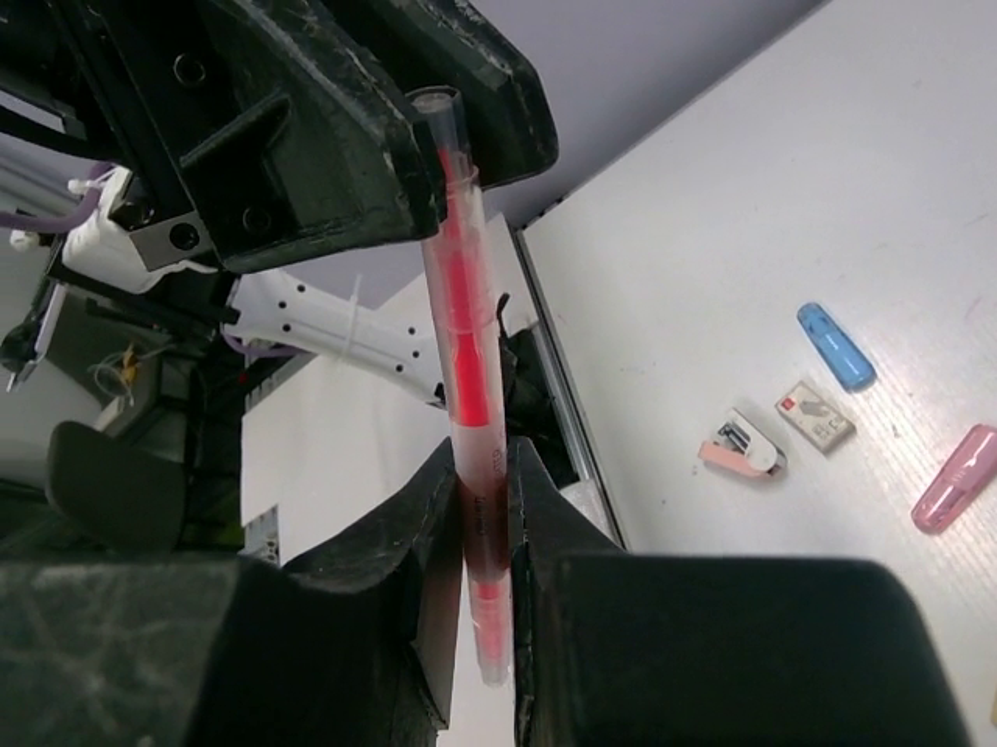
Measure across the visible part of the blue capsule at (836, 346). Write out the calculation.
Actual span ≈ 8.6 cm
Edge pixels: (807, 304), (864, 386)
Span in pixels = sqrt((864 - 807)^2 + (386 - 304)^2) = 100 px
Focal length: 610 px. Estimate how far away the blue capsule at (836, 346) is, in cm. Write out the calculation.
Distance from the camera = focal length * actual span / span in pixels = 610 * 8.6 / 100 = 52.5 cm
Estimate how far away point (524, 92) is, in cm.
7.4
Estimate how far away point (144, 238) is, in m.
0.13
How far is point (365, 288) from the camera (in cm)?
89.5
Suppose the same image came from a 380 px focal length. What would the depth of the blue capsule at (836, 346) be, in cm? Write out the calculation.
Distance from the camera = focal length * actual span / span in pixels = 380 * 8.6 / 100 = 32.7 cm
